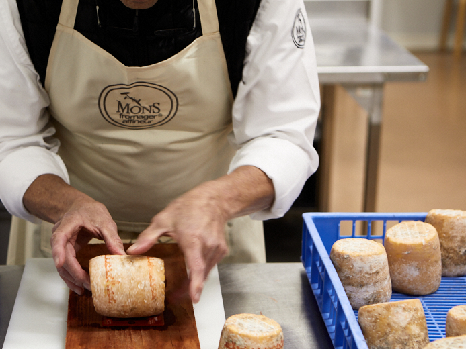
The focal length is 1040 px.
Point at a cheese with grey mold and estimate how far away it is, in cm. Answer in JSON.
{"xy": [395, 337], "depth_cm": 144.2}
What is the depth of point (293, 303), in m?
1.636
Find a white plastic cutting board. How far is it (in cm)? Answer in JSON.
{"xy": [50, 323], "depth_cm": 157.0}
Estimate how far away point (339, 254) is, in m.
1.575
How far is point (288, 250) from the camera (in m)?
2.907
